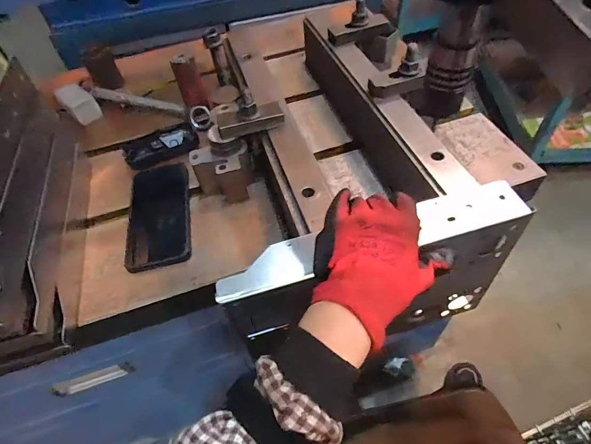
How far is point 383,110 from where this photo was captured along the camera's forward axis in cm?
45.4

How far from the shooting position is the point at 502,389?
1.105 metres

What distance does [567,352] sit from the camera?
1.080 meters

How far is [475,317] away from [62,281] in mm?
1175

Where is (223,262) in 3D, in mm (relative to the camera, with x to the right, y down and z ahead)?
(-89, 50, 445)

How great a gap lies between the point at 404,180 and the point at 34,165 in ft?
1.452

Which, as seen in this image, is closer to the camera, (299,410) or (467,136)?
(299,410)

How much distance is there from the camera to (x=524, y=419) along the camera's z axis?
1.064 metres

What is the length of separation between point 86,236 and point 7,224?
139 mm

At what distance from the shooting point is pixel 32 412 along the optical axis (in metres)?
1.222

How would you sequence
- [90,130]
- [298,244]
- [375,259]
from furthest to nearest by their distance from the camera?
[90,130], [298,244], [375,259]

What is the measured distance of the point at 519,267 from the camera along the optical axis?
45.79 inches

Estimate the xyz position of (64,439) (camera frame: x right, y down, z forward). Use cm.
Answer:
(-81.7, 77.0, 127.7)

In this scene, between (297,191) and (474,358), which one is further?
(474,358)

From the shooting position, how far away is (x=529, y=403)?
3.513ft

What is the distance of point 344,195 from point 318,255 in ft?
0.253

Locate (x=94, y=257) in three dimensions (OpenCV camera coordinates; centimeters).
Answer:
(-25.2, 4.4, 45.2)

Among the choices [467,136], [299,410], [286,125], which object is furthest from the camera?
[467,136]

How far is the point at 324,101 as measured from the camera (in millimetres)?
619

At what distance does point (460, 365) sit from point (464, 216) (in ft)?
2.991

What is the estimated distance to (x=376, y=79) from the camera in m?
0.470

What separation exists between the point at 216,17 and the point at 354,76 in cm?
89.2

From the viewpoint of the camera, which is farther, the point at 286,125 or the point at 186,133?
the point at 186,133
